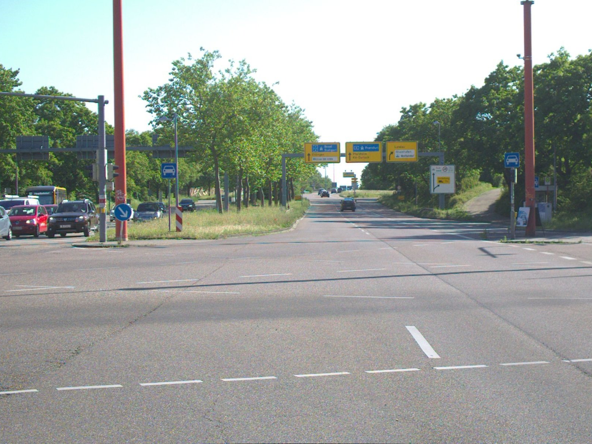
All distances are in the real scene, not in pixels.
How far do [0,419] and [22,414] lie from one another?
0.93 ft

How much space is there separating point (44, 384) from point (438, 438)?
4071 millimetres

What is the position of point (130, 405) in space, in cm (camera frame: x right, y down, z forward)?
(-128, 141, 980)

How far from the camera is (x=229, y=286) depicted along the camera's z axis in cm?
2231

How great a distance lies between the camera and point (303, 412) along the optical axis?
31.2ft

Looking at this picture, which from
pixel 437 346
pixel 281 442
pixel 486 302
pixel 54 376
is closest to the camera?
pixel 281 442

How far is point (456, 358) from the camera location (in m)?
12.7

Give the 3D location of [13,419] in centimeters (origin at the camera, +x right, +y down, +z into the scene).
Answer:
(-204, 142, 919)

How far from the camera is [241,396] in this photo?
33.7 ft

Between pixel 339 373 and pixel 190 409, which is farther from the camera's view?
pixel 339 373

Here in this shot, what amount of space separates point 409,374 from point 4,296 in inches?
403

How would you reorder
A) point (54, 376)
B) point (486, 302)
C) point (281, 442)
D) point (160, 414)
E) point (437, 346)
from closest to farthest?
point (281, 442) < point (160, 414) < point (54, 376) < point (437, 346) < point (486, 302)

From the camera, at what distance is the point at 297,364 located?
12.1m

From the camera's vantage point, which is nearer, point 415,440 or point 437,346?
point 415,440

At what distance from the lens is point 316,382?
36.1ft

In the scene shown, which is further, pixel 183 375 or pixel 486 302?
pixel 486 302

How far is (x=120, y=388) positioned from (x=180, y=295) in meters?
9.77

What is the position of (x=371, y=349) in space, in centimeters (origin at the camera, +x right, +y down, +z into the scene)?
(79, 133, 1327)

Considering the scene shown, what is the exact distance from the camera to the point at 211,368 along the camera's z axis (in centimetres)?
1178

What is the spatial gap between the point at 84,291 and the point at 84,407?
11726mm

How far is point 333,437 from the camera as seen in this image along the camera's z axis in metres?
8.45

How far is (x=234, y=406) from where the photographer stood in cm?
975

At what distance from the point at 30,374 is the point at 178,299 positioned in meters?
8.15
